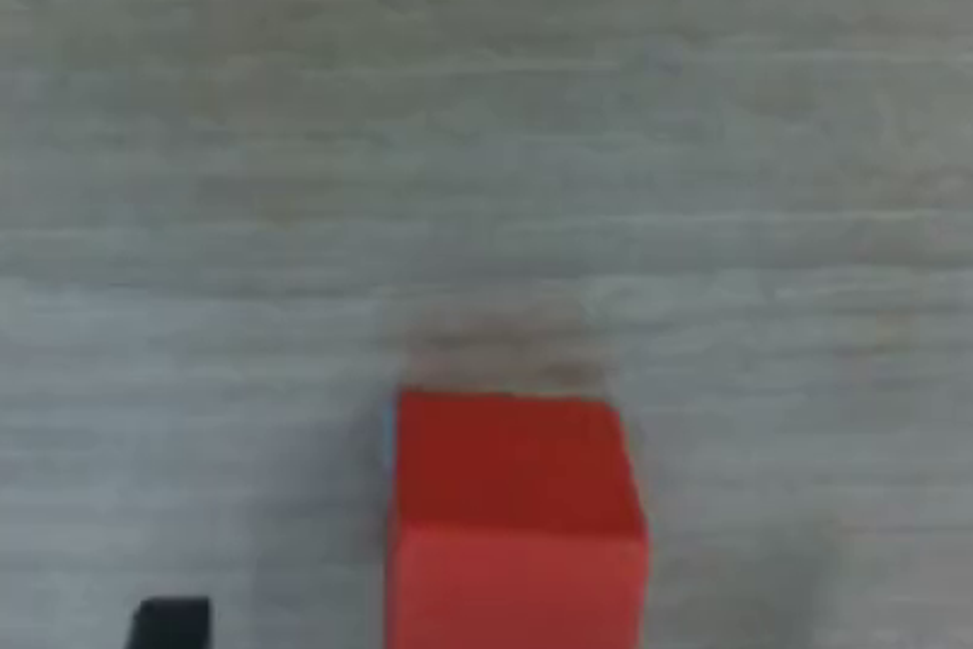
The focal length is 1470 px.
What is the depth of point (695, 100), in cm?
15.9
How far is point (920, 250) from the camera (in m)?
0.17
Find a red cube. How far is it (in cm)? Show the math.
Position in the image: (519, 526)
Edge pixels: (390, 543), (645, 543)
Size in pixels = 645 - 390 = 255 px
Physical size ≈ 2.6 cm
Distance from the camera = focal length * physical size / size in pixels = 1470 * 2.6 / 255 = 15.0 cm
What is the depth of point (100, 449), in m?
0.18
